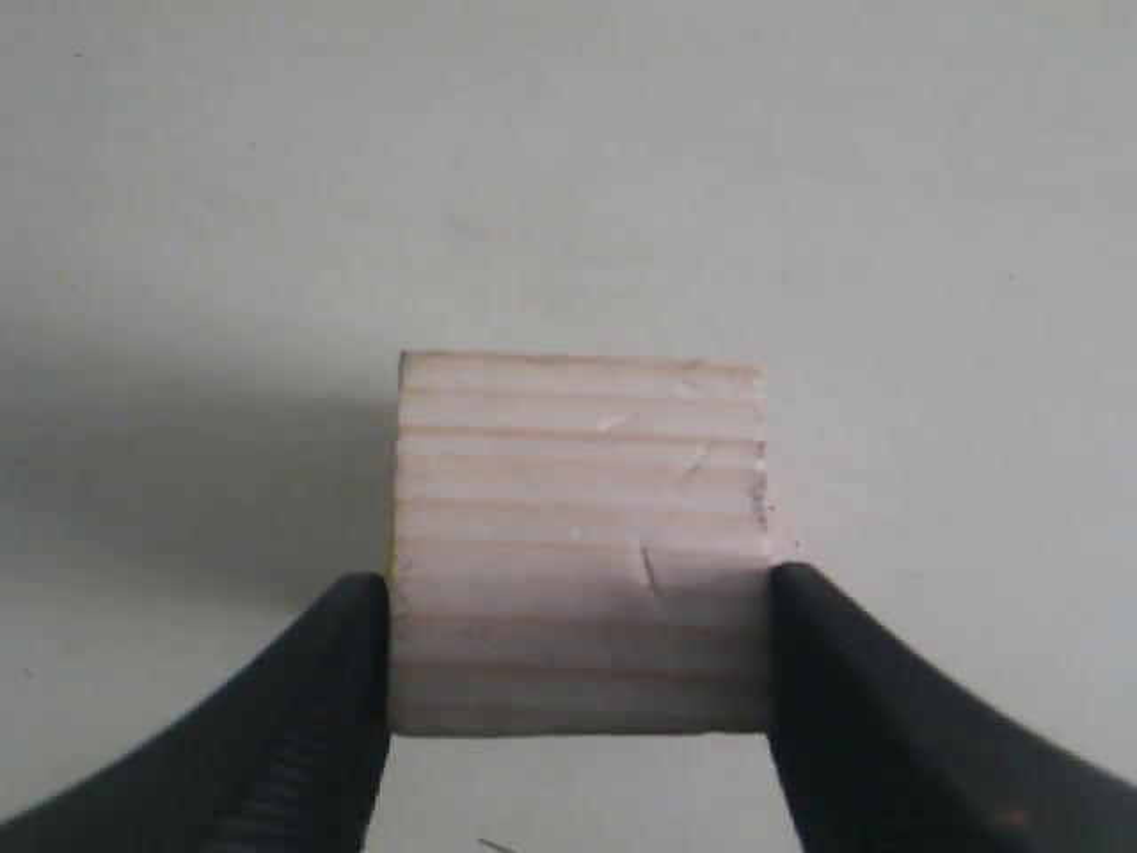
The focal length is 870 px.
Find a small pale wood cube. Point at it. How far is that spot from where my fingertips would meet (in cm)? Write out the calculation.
Where the fingertips would meet: pixel (577, 638), depth ≈ 12.0 cm
Small pale wood cube: pixel (581, 555), depth ≈ 10.6 cm
Forward = object depth − fingertip depth = 10.6 − 12.0 = -1.4 cm
Right of the fingertips ≈ 0.0 cm
Down from the fingertips ≈ -1.4 cm
Straight-line distance = √(forward² + right² + down²) = √((-1.4)² + 0.0² + (-1.4)²) = 2.0 cm
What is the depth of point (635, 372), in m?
0.113
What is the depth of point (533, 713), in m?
0.102
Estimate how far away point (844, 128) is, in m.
0.332
